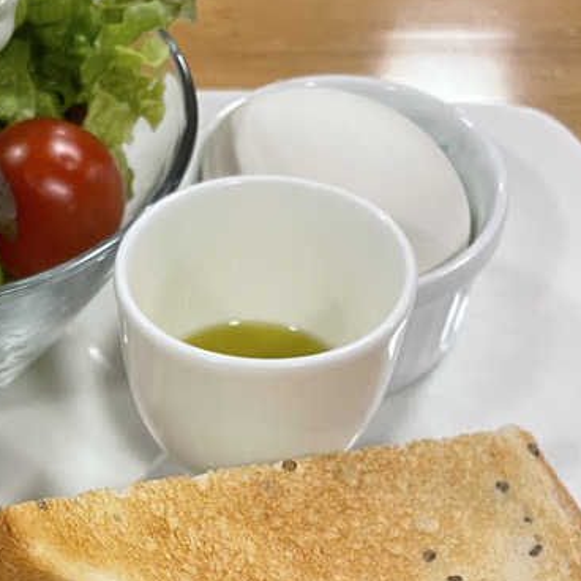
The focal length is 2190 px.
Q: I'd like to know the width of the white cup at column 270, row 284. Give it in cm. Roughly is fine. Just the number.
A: 6
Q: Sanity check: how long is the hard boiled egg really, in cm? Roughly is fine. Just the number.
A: 5
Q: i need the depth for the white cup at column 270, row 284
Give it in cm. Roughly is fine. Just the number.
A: 44
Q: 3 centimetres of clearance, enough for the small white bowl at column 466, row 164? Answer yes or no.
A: no
